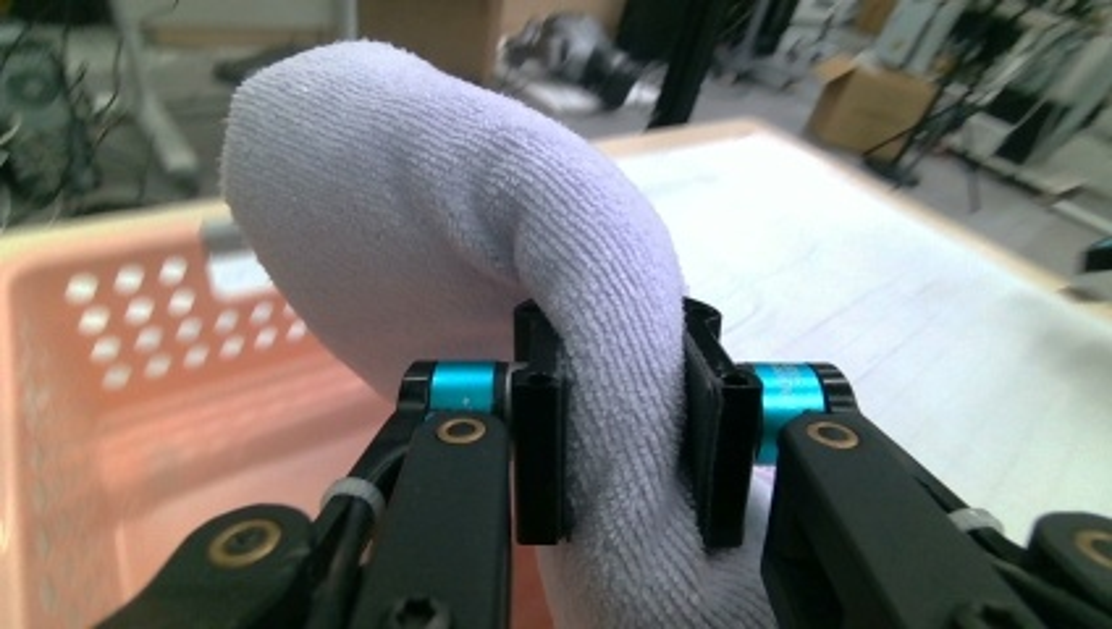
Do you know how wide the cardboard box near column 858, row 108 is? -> 43.2 centimetres
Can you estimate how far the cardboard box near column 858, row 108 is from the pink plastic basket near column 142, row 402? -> The distance is about 303.1 centimetres.
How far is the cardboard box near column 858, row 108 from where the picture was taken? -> Around 263.2 centimetres.
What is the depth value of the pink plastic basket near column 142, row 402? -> Close to 25.6 centimetres.
